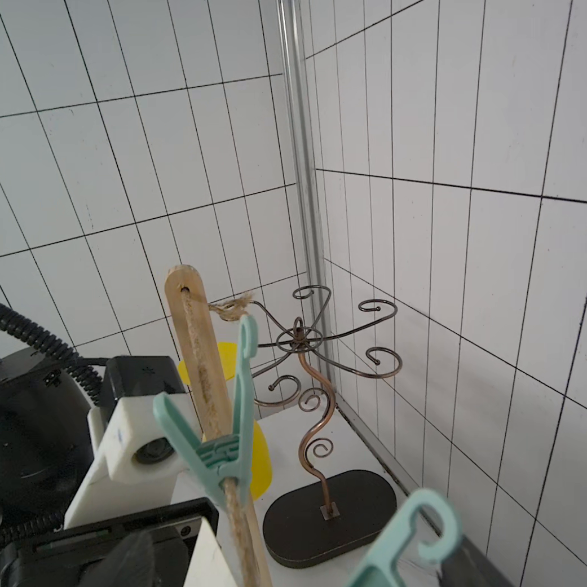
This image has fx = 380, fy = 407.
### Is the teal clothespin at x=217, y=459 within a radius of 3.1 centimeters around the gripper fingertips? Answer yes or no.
No.

